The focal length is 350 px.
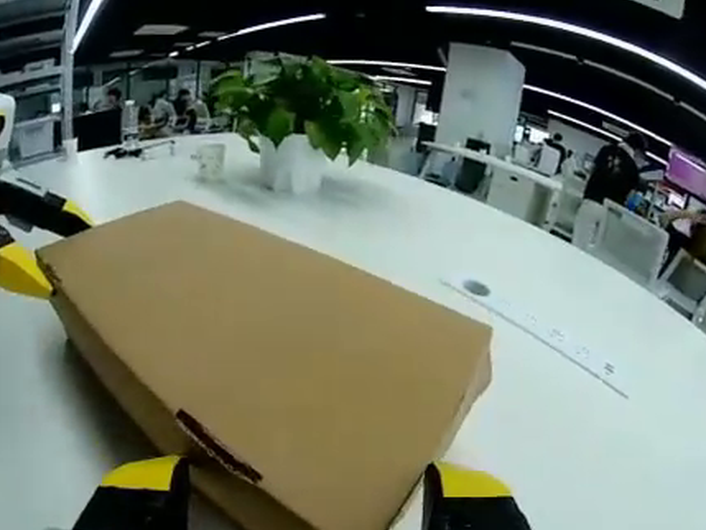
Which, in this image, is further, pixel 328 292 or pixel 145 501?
pixel 328 292

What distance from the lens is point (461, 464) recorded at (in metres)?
0.203

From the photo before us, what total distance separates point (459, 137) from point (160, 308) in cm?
579.5

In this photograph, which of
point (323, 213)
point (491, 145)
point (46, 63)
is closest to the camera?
point (323, 213)

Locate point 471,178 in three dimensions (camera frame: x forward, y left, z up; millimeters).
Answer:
(4423, -1613, 1174)

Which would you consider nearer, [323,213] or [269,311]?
[269,311]

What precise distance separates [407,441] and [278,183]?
26.10 inches

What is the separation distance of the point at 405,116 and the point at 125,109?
5709 mm

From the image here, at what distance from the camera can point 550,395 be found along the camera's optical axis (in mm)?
281

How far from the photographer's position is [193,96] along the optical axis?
17.927ft

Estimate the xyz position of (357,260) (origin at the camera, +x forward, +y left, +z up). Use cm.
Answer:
(46.2, -0.7, 0.5)

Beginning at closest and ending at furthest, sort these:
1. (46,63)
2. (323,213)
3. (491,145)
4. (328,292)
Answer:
(328,292) → (323,213) → (46,63) → (491,145)

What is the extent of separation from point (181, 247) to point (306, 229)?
0.339 m

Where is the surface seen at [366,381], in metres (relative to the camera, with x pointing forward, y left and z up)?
(0.126, -0.006, -0.043)

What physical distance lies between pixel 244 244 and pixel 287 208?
0.414 m

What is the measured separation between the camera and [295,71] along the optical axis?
54.4 cm

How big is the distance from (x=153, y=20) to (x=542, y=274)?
6.217 meters

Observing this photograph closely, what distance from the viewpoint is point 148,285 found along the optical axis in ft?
0.529

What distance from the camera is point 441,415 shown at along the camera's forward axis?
4.62 inches

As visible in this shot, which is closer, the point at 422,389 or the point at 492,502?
the point at 492,502

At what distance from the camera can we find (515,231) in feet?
2.606

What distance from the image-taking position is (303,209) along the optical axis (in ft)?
2.051

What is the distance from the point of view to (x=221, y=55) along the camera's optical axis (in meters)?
5.457
